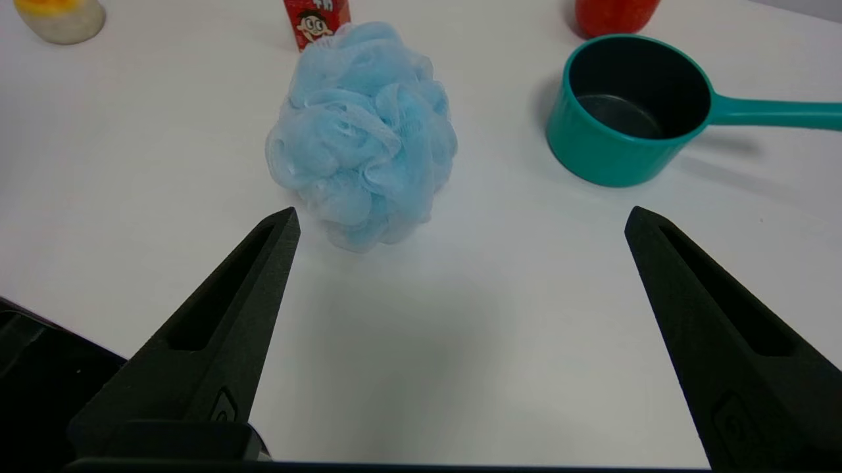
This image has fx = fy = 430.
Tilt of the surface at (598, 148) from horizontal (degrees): 84
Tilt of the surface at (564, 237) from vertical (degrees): 90
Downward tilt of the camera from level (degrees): 63
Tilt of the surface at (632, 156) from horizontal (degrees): 85
